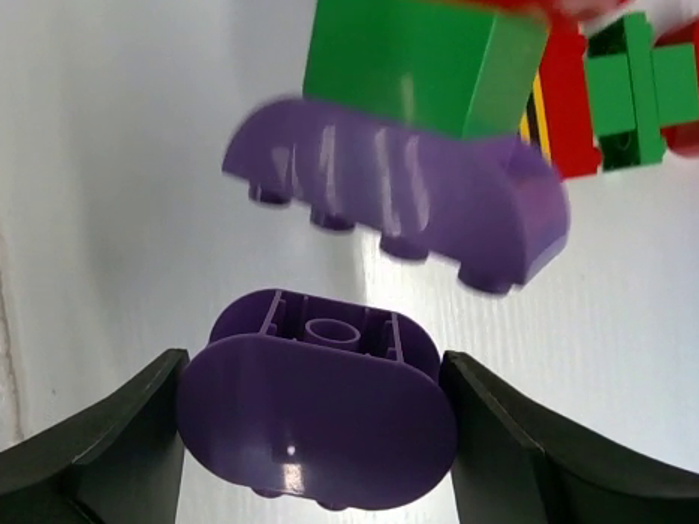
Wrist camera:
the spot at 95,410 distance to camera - 10.0 cm
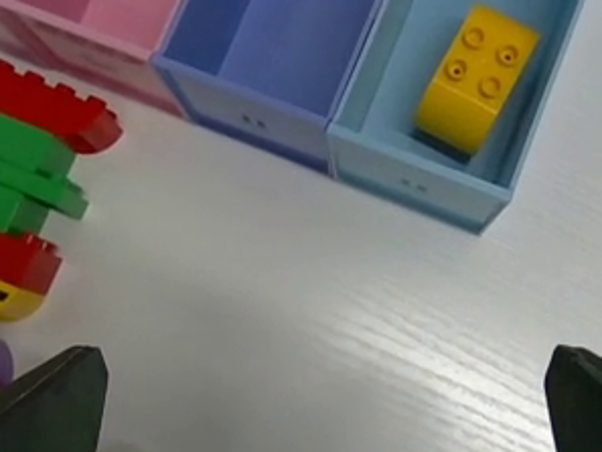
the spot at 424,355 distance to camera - 35.6 cm
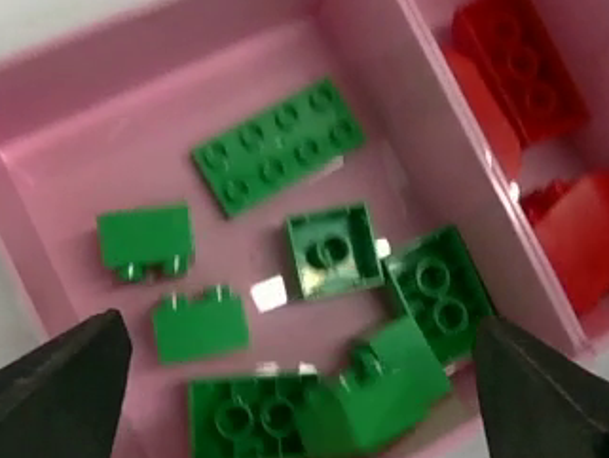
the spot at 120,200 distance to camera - 29.1 cm
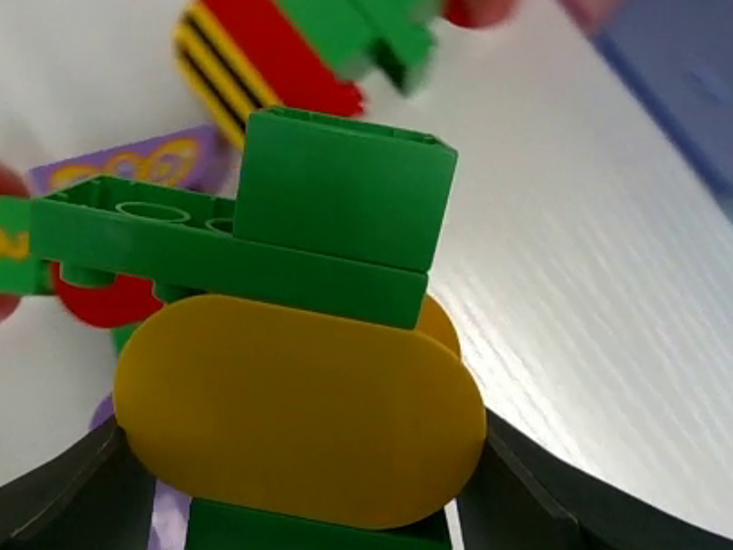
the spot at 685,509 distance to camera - 25.0 cm
